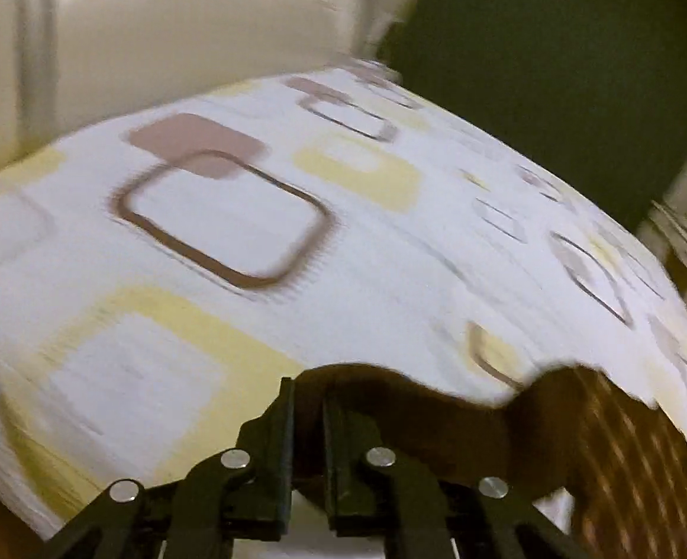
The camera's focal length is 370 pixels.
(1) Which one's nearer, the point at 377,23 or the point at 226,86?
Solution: The point at 226,86
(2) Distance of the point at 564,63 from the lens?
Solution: About 76.6 inches
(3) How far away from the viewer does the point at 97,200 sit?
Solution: About 12.4 inches
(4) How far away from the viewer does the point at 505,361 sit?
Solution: About 14.2 inches
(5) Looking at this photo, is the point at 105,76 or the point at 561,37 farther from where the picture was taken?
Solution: The point at 561,37
